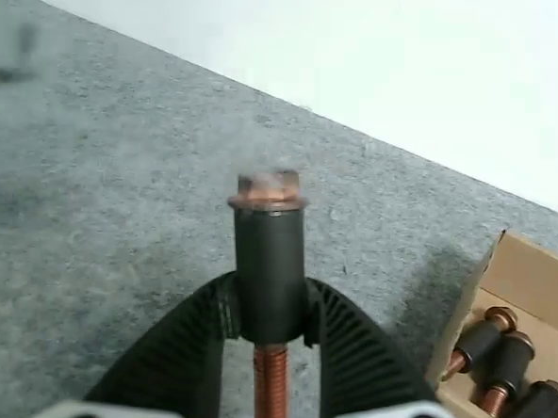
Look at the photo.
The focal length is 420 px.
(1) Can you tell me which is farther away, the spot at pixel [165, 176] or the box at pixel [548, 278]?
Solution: the spot at pixel [165, 176]
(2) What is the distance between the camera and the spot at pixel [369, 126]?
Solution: 466 mm
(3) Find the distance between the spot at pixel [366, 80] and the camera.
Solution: 445 mm
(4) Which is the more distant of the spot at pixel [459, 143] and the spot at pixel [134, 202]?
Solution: the spot at pixel [459, 143]
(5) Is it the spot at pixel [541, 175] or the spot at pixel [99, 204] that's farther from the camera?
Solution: the spot at pixel [541, 175]
